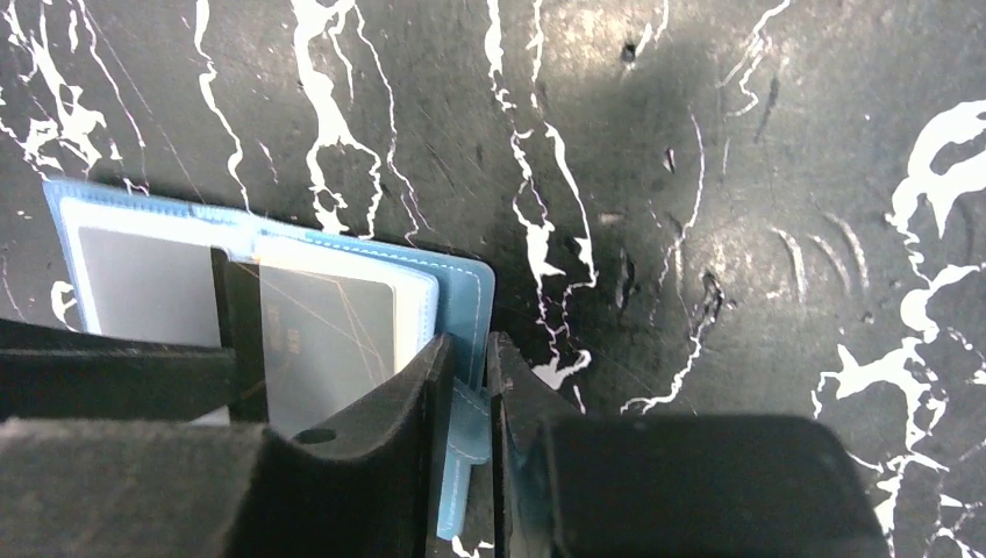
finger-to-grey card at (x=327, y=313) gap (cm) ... 4.6
